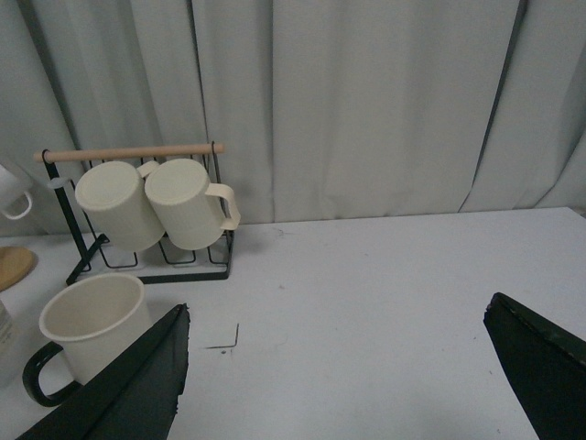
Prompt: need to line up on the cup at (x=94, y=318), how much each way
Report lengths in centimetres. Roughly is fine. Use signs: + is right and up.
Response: -22, -21

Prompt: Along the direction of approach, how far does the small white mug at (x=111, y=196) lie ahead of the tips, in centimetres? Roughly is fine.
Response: 29

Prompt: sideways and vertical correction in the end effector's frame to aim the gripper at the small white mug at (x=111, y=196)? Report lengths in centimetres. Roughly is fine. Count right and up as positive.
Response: -21, -11

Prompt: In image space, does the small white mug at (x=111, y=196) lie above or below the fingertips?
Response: above

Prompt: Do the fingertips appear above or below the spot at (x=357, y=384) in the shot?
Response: above

